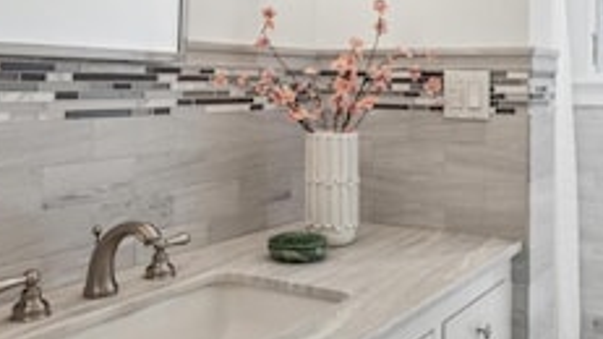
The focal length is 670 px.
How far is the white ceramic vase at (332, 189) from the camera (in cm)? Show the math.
Endpoints: (332, 132), (331, 245)
Real span ≈ 25.8 cm
Apparent span = √((332 - 331)² + (245 - 132)²) = 113 px
Depth = focal length × real span / apparent span = 670 × 25.8 / 113 = 153.0 cm
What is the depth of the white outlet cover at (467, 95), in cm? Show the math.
Endpoints: (467, 69), (467, 120)
Real span ≈ 12.6 cm
Apparent span = 120 - 69 = 51 px
Depth = focal length × real span / apparent span = 670 × 12.6 / 51 = 165.5 cm
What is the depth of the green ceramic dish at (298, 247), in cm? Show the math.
Endpoints: (266, 250), (329, 246)
Real span ≈ 13.2 cm
Apparent span = √((329 - 266)² + (250 - 246)²) = 63 px
Depth = focal length × real span / apparent span = 670 × 13.2 / 63 = 140.4 cm
